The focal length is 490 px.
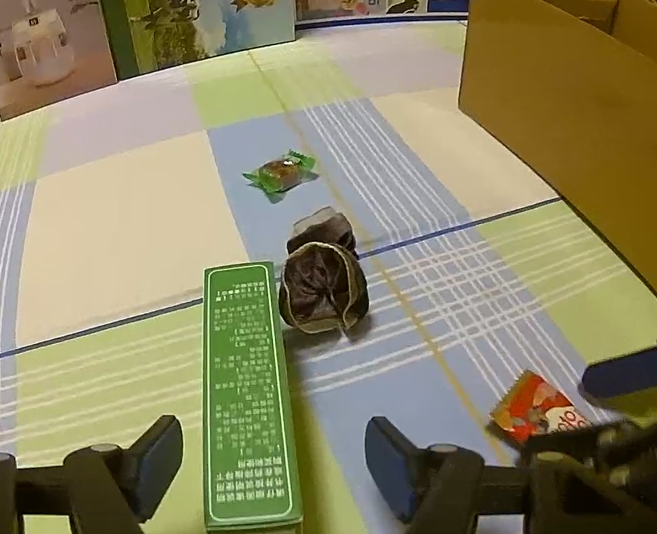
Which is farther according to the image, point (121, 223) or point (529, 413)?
point (121, 223)

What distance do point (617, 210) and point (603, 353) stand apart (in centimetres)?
10.4

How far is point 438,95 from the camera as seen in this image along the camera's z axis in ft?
1.454

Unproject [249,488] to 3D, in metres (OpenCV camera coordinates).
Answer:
(-0.024, 0.069, 0.141)

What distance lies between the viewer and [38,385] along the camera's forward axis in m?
0.223

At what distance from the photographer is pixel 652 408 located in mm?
208

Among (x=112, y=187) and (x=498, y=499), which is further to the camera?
(x=112, y=187)

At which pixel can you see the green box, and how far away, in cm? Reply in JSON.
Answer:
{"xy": [250, 388], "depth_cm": 16.7}

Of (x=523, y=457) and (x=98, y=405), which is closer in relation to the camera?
(x=523, y=457)

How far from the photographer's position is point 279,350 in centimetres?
18.0

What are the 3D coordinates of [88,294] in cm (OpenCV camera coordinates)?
(-14.1, 1.5, 26.8)

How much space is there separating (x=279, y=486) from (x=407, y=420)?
0.311 feet

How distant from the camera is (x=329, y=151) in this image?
37.0 cm

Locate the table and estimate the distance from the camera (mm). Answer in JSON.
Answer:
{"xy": [89, 256], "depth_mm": 289}

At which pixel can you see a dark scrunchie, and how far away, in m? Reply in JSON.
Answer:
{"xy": [322, 277], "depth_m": 0.225}

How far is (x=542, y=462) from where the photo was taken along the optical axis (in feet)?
0.293

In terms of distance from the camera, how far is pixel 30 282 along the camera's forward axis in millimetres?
272

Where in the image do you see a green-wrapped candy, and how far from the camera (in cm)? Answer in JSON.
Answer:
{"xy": [281, 174], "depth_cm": 32.6}

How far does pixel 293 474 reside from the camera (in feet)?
0.474

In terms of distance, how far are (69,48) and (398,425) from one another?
18.02 inches

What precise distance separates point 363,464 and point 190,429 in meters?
0.081
